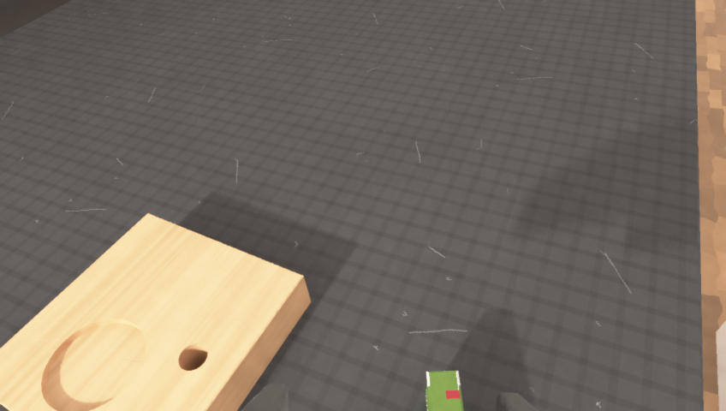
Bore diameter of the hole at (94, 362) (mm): 43
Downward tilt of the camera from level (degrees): 45
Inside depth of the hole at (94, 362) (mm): 4
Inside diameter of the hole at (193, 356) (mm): 12
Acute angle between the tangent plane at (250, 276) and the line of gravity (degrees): 90
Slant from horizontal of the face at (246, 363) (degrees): 90
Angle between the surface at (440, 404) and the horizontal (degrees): 0
